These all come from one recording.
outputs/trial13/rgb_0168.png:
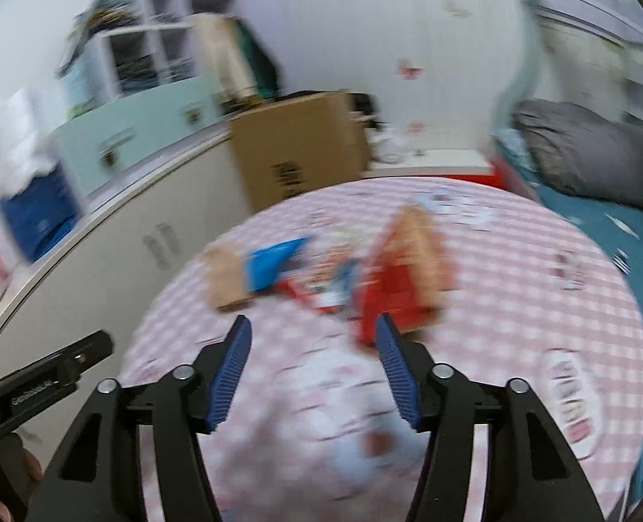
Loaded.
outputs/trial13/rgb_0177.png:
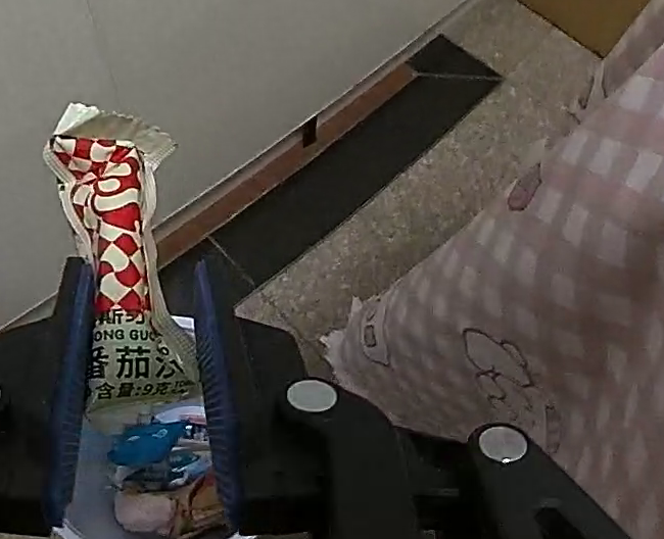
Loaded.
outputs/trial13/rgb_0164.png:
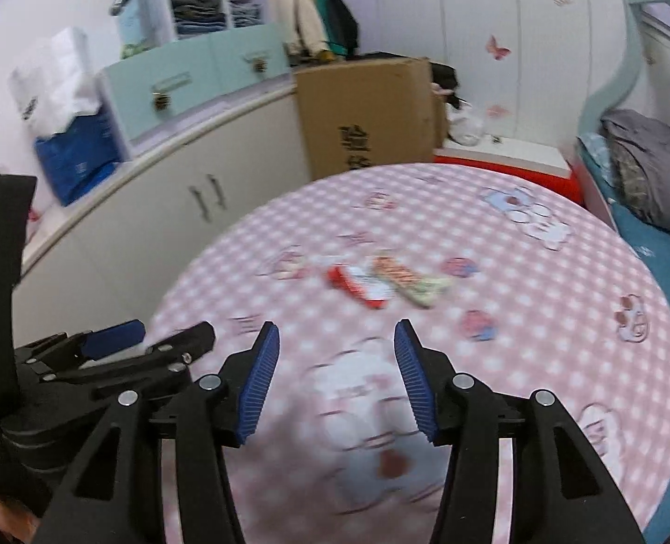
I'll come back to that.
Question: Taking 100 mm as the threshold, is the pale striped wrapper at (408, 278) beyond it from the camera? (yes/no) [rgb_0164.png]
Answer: yes

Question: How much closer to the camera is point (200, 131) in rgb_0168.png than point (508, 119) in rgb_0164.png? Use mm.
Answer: 203 mm

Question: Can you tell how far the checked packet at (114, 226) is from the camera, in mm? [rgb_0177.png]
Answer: about 119 mm

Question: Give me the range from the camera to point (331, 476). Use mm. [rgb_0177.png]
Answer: about 74 mm

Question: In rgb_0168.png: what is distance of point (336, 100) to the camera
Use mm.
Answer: about 879 mm

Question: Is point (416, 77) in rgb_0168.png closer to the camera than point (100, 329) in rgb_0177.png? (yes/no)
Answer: no

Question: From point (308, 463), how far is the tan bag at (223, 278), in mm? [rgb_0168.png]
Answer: about 189 mm

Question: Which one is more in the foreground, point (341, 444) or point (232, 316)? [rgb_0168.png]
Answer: point (341, 444)

